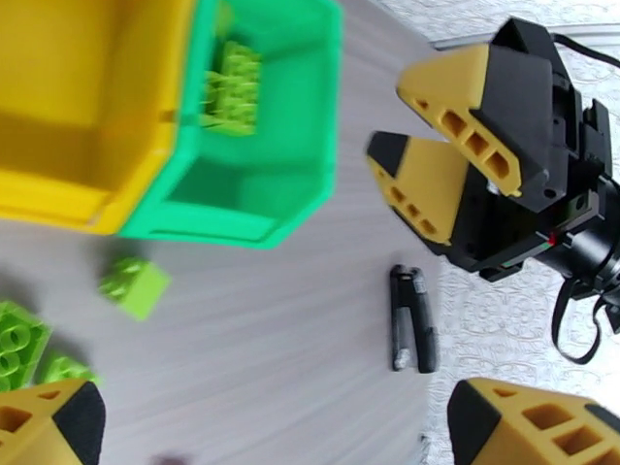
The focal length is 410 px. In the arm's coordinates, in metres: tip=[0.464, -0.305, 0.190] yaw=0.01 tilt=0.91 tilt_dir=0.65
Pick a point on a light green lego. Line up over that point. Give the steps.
Light green lego: pixel (135, 284)
Going straight down, the gripper lands at: (52, 302)
Error right in the picture ≈ 0.040 m
Error up in the picture ≈ 0.013 m
Picture right, in the arm's axes = (cos(yaw), sin(yaw)) = (cos(0.01), sin(0.01)) = (1.000, 0.010)
Picture up, in the arm's axes = (-sin(yaw), cos(yaw)) = (-0.010, 1.000)
Move = error right · picture right + error up · picture up = 0.040 · (1.000, 0.010) + 0.013 · (-0.010, 1.000) = (0.040, 0.013) m
Target = tip + move = (0.464, -0.305) + (0.040, 0.013) = (0.504, -0.292) m
Distance to move = √(0.040² + 0.013²) = 0.042 m
Lined up before moving (within 0.02 m)? 0.042 ≥ 0.02, so no
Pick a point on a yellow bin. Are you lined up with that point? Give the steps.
Yellow bin: pixel (41, 98)
Going straight down, the gripper lands at: (52, 302)
Error right in the picture ≈ -0.012 m
Error up in the picture ≈ 0.117 m
Picture right, in the arm's axes = (cos(yaw), sin(yaw)) = (cos(0.01), sin(0.01)) = (1.000, 0.010)
Picture up, in the arm's axes = (-sin(yaw), cos(yaw)) = (-0.010, 1.000)
Move = error right · picture right + error up · picture up = -0.012 · (1.000, 0.010) + 0.117 · (-0.010, 1.000) = (-0.013, 0.117) m
Target = tip + move = (0.464, -0.305) + (-0.013, 0.117) = (0.451, -0.188) m
Distance to move = √((-0.013)² + 0.117²) = 0.118 m
Lined up (within 0.02 m)? 0.118 ≥ 0.02, so no
